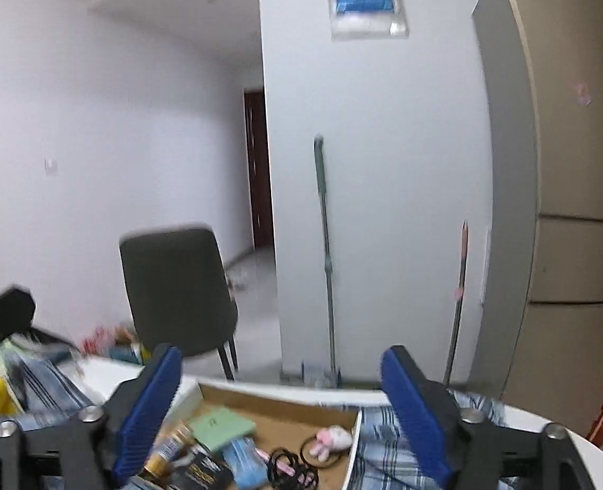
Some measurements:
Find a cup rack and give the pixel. I can't tell, because I don't see any cup rack.
